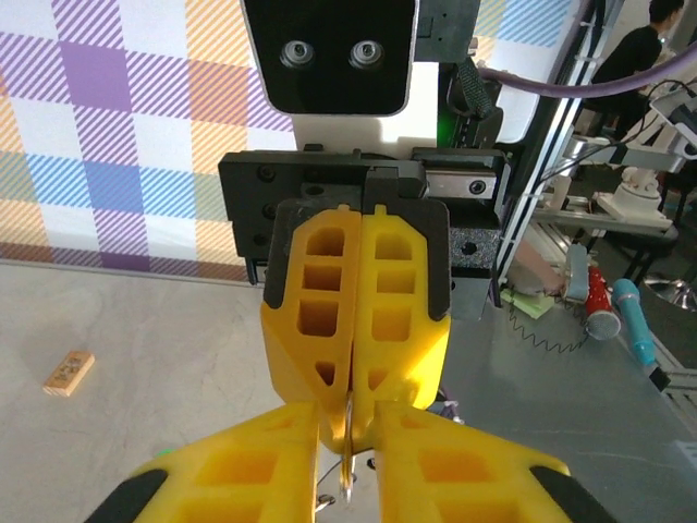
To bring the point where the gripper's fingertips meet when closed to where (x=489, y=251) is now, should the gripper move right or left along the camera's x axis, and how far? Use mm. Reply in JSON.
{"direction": "right", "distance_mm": 53}

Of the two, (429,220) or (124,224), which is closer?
(429,220)

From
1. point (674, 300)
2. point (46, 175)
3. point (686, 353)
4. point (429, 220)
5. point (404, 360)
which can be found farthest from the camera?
point (674, 300)

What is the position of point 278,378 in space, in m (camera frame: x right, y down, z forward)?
(-0.017, 0.031, 0.114)

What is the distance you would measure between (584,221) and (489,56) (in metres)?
0.72

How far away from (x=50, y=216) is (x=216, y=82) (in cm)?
39.2

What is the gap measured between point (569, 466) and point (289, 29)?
60.9 cm

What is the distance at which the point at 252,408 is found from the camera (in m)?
0.54

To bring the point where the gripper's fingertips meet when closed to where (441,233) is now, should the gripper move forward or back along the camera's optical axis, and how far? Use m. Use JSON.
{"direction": "forward", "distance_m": 0.030}

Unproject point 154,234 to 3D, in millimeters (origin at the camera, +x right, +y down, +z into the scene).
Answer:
(-342, -51, 774)

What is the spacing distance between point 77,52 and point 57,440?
1.704ft

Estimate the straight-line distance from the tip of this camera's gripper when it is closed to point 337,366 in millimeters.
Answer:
15

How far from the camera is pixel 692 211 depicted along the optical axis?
3.38 metres

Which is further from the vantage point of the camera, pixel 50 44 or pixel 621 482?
pixel 50 44

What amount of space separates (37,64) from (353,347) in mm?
738

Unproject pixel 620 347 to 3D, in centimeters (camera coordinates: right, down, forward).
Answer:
(48.9, 14.8, 74.6)

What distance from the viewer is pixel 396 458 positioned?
0.222ft

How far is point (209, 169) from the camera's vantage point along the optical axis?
71.0 centimetres

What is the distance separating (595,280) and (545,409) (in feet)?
1.24

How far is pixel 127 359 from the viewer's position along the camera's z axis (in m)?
0.58

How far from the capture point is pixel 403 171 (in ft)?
0.46

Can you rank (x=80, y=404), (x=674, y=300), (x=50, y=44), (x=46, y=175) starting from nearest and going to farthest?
(x=80, y=404) → (x=50, y=44) → (x=46, y=175) → (x=674, y=300)

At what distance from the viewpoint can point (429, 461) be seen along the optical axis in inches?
2.81

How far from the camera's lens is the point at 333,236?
4.93 inches

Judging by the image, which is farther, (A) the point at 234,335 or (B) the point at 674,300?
(B) the point at 674,300

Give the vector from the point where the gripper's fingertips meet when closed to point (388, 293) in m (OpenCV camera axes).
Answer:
(0.012, -0.027, 0.025)

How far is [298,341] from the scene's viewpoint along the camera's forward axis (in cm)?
10.7
